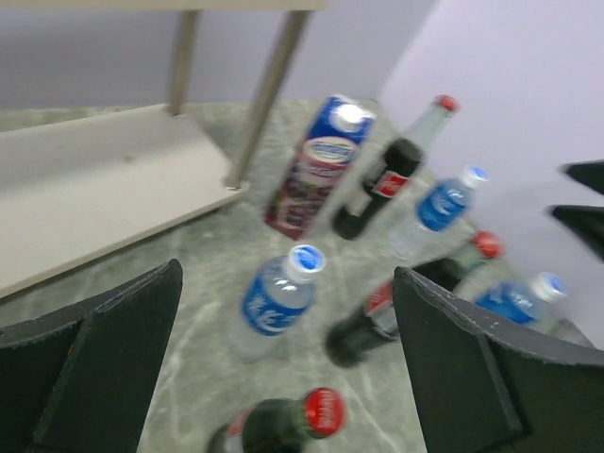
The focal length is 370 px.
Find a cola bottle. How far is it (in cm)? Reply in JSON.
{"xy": [401, 158], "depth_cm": 52.0}
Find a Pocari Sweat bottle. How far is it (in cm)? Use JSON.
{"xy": [281, 292], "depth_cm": 34.5}
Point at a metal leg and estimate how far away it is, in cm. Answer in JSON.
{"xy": [293, 30], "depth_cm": 36.0}
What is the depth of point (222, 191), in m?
0.53
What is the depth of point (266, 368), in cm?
47.2
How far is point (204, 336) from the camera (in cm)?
46.4
